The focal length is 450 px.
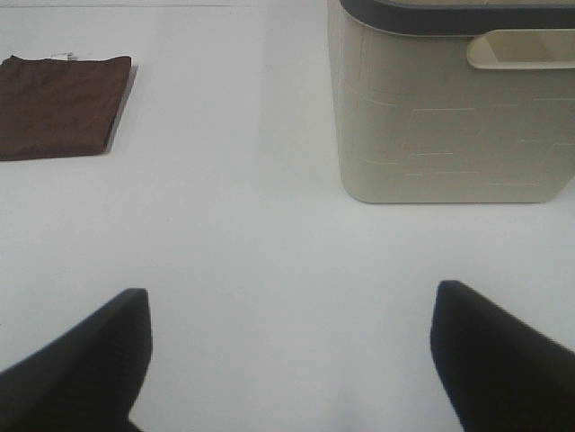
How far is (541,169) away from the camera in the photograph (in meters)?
0.39

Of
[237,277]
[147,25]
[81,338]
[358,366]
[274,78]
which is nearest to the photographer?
[81,338]

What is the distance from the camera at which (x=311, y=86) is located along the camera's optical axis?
1.837 ft

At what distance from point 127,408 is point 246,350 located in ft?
0.83

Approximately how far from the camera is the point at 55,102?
512 mm

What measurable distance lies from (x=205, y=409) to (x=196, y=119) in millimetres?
317

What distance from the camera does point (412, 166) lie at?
39.0 cm

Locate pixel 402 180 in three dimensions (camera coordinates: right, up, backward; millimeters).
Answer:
(103, 18, -407)

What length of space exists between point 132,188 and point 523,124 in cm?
35.6

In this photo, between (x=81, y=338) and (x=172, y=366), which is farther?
(x=172, y=366)

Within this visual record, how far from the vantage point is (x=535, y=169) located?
15.27 inches

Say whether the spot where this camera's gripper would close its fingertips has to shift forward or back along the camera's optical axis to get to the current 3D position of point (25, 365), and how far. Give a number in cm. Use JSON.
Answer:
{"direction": "back", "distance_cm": 4.0}

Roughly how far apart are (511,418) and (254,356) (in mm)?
282

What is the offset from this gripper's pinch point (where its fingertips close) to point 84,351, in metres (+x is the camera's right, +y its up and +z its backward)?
(-0.038, 0.003, 0.035)

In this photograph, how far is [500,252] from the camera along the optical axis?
0.40 m

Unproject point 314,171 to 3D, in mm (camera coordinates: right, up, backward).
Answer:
(28, 30, -470)

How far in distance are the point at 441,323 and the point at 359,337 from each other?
0.25 meters

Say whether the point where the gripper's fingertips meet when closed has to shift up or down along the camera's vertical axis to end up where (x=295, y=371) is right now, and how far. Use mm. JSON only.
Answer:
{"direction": "down", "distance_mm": 97}

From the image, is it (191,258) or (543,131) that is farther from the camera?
(191,258)

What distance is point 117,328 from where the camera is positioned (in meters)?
0.10

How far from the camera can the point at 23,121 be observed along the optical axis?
49.3 centimetres

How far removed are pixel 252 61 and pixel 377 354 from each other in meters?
0.41

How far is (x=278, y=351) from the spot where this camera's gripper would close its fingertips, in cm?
24.4

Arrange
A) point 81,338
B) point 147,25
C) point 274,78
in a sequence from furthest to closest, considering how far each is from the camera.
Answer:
point 147,25, point 274,78, point 81,338

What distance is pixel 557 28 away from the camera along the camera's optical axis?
10.62 inches

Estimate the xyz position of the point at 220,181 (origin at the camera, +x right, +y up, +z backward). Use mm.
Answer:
(-69, 20, -461)

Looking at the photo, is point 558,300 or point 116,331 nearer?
point 116,331
